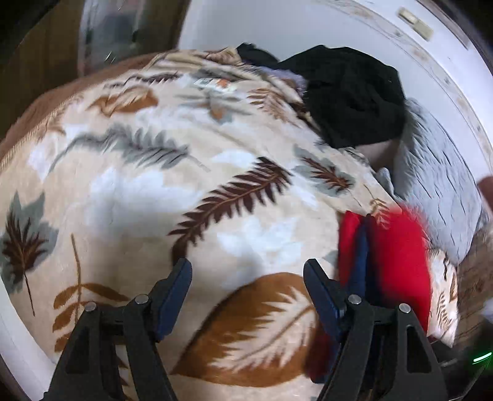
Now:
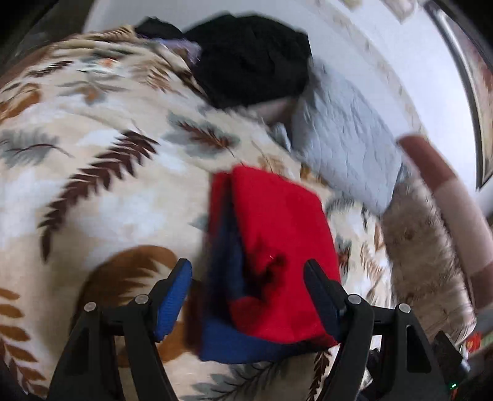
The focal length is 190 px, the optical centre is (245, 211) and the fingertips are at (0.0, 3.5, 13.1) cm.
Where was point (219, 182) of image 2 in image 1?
[348, 220]
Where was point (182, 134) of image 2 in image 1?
[307, 168]
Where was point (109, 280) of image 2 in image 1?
[247, 301]
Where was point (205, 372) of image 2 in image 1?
[307, 394]
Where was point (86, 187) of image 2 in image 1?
[228, 205]
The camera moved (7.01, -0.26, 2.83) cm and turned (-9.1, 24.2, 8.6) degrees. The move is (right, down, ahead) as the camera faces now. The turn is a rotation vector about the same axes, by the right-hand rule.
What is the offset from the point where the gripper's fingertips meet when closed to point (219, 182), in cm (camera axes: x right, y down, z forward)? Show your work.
Same point in image 1: (348, 220)
Lens distortion: too large to triangulate
Depth ≈ 27.5 cm
Right of the camera = (x - centre x) * depth / focal length = (219 - 245) * 27.5 / 190 = -3.8 cm
Down from the camera = (y - centre y) * depth / focal length = (182 - 211) * 27.5 / 190 = -4.2 cm
From the fingertips = (right, down, depth) - fingertips = (-3.8, -4.2, 27.5) - (0.0, 3.5, 13.1) = (-3.8, -7.7, 14.4) cm
If I closed now, would that point be between the fingertips? no
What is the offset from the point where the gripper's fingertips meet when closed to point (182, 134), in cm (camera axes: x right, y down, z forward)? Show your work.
Same point in image 1: (307, 168)
Lens distortion: too large to triangulate
Depth ≈ 29.9 cm
Right of the camera ≈ -11.1 cm
Down from the camera ≈ -13.4 cm
From the fingertips = (right, down, depth) - fingertips = (-11.1, -13.4, 29.9) - (0.0, 3.5, 13.1) = (-11.1, -16.9, 16.8) cm
If I closed now, would that point be between the fingertips? no
